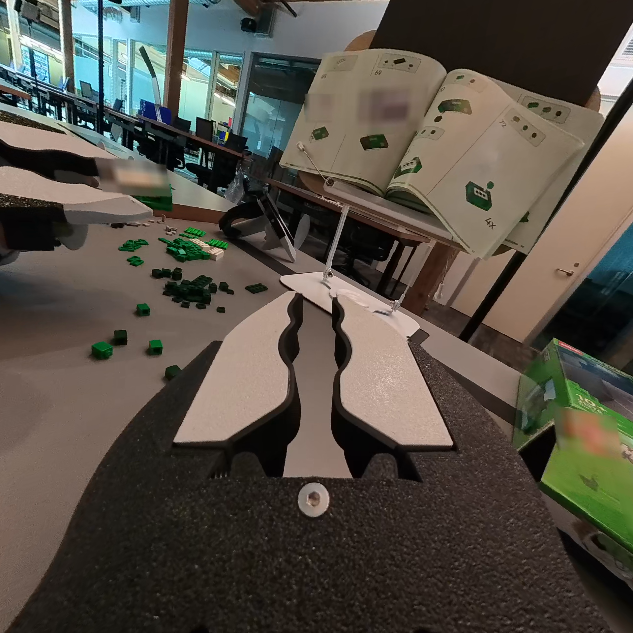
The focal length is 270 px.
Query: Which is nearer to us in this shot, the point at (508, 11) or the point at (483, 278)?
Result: The point at (508, 11)
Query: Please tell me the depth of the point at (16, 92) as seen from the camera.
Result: ~64.9 inches
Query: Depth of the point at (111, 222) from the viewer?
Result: ~7.9 inches
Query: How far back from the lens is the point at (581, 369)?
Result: ~11.9 inches
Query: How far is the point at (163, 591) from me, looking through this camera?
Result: ~1.5 inches
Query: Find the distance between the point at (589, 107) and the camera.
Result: ~12.3 inches
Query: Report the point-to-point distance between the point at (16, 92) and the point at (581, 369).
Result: ~115.5 inches
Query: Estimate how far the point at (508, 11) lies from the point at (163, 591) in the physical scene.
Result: ~22.4 inches
